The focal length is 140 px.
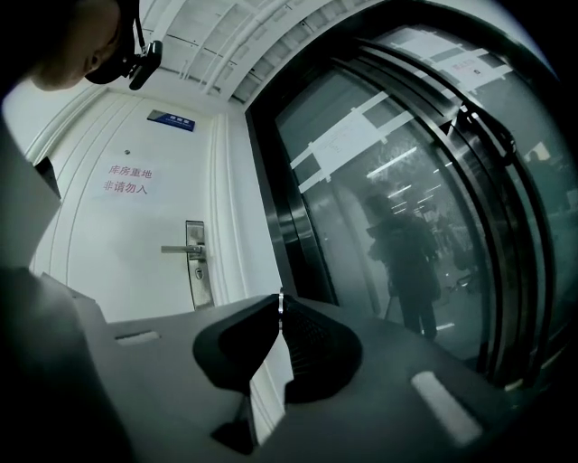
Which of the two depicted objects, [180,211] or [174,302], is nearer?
[174,302]

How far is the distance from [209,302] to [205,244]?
21.4 cm

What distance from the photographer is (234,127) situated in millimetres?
873

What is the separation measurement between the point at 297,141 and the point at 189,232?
784 mm

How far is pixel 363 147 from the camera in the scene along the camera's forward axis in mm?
505

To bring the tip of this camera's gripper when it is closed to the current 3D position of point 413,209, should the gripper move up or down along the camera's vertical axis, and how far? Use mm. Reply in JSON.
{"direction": "up", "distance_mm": 118}

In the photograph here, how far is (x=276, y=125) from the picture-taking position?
0.923 meters

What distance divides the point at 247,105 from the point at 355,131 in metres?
1.201

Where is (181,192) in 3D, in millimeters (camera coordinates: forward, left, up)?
(475, 444, 148)

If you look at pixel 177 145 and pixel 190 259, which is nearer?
pixel 190 259

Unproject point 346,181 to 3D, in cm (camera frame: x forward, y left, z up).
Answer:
(56.5, -26.6, 20.8)

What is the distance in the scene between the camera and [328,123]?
2.047 feet

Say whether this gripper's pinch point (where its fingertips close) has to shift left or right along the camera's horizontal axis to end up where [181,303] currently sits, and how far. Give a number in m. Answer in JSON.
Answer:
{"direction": "left", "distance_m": 0.335}

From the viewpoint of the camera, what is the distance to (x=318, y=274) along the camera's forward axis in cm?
62.5

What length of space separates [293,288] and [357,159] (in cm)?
64.7

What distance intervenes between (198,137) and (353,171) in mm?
861

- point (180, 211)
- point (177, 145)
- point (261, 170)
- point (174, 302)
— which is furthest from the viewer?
point (261, 170)

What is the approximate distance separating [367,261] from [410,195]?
11.85 inches

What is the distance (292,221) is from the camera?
748 mm

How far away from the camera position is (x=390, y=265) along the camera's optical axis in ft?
1.402

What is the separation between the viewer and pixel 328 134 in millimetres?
626

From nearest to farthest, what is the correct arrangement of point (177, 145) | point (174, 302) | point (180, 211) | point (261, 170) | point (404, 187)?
point (174, 302) → point (404, 187) → point (180, 211) → point (177, 145) → point (261, 170)

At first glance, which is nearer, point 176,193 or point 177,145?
point 176,193

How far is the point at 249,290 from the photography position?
0.479 meters

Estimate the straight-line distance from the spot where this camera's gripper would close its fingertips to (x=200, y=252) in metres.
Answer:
0.416

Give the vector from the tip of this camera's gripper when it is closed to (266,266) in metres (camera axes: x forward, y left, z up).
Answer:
(0.506, 0.088, -0.127)

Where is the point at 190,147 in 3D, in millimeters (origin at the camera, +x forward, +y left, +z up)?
(566, 513, 421)
